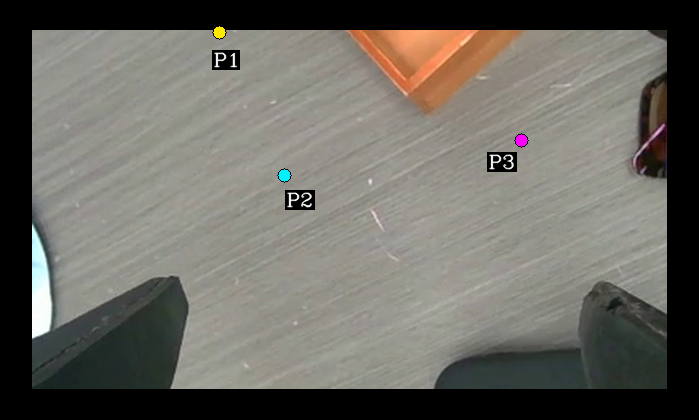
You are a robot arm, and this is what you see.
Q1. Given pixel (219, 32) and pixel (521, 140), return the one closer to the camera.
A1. pixel (521, 140)

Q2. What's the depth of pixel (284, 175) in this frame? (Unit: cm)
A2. 46.3 cm

